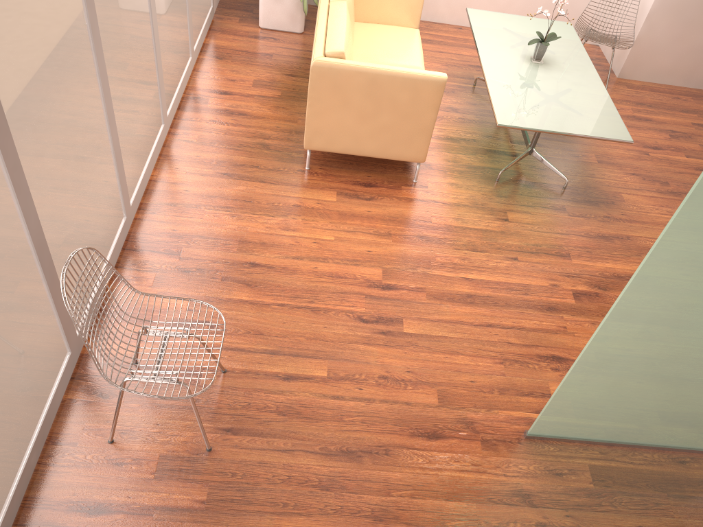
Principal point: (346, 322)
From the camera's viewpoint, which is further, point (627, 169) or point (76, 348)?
point (627, 169)

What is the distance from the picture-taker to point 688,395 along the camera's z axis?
276 cm

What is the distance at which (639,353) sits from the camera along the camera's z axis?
8.33 ft

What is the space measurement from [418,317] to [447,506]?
1148 millimetres

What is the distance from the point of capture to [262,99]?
16.0 feet

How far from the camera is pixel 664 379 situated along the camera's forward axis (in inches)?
105

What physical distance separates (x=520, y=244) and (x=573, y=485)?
5.73ft

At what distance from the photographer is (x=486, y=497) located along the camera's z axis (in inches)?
111

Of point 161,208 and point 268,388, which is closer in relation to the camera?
point 268,388

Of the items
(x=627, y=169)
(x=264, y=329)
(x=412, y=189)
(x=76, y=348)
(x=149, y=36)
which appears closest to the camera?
(x=76, y=348)

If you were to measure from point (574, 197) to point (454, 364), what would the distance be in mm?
1999

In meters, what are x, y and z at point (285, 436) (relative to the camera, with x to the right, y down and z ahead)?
(-0.29, 0.55, 2.89)

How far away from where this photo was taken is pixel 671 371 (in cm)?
263

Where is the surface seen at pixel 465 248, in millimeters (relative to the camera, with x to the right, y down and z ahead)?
(779, -487, 3973)

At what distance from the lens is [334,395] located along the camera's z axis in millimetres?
3084

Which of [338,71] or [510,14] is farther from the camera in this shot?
[510,14]

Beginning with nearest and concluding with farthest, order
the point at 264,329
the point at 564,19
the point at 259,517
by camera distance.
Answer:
the point at 259,517
the point at 264,329
the point at 564,19

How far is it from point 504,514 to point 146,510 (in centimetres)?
159

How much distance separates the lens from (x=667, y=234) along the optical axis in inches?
81.0

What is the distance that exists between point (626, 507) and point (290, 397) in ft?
5.56

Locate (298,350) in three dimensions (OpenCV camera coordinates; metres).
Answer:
(-0.26, 0.15, 3.25)

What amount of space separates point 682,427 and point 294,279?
2.19 metres

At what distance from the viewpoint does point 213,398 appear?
2.98 meters
